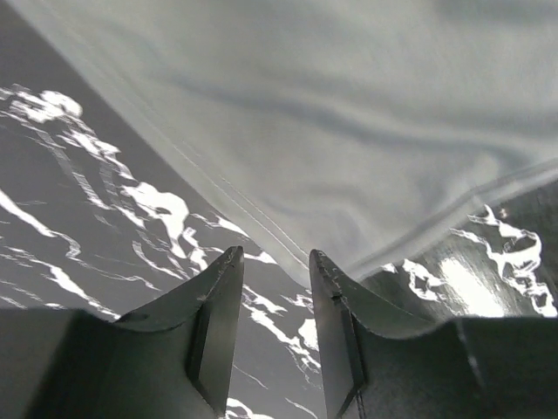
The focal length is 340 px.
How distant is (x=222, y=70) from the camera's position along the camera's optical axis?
165 mm

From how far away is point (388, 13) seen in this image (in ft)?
0.466

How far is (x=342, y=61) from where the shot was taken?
0.155m

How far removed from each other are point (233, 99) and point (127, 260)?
0.479ft

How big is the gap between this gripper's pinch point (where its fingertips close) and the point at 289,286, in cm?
9.1

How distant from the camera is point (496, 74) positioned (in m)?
0.148

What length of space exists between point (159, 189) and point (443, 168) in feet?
0.530

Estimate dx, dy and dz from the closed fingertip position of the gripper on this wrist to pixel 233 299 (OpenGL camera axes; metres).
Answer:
(-0.015, -0.011, 0.031)

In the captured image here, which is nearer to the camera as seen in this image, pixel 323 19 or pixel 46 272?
pixel 323 19

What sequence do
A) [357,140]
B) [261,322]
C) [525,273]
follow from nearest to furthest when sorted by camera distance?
[357,140], [525,273], [261,322]

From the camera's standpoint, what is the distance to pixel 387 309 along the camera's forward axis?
0.272 ft

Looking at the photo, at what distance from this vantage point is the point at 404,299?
224mm

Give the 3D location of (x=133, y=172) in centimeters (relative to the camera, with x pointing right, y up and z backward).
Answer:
(-8.8, 2.4, -20.5)

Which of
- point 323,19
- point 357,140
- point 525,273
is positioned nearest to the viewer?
point 323,19

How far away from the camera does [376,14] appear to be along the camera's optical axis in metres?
0.143

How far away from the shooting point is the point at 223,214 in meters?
0.210

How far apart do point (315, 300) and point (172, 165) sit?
118 mm

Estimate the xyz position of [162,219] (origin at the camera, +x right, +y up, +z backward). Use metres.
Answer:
(-0.076, -0.004, -0.220)

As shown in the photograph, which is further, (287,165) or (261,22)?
(287,165)

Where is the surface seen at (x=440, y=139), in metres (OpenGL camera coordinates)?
(0.079, 0.036, -0.166)

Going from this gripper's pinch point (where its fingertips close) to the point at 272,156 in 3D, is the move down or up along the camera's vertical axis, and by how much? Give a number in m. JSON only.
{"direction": "up", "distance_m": 0.050}

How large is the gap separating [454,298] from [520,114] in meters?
0.118

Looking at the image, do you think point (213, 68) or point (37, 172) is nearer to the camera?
point (213, 68)

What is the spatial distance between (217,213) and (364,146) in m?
0.096

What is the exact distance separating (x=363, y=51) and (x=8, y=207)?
0.253 metres

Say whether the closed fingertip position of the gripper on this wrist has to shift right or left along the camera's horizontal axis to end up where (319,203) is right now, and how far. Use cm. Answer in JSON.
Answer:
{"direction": "right", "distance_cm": 2.4}

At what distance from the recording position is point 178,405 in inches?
2.62
